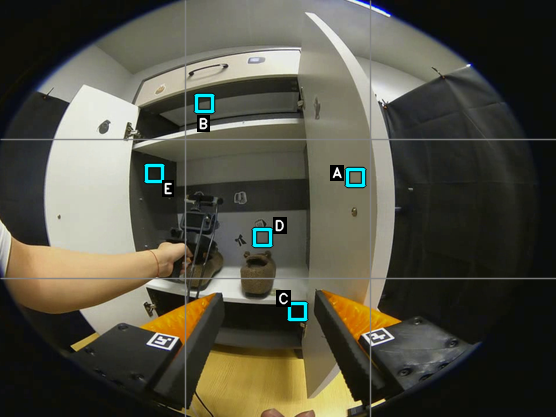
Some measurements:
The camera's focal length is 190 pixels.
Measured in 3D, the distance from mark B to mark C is 878 mm.
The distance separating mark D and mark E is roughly 477 mm.
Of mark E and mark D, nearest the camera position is mark E.
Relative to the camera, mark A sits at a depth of 142 mm.
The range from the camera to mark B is 469 mm.
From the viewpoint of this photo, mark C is 587 mm away.
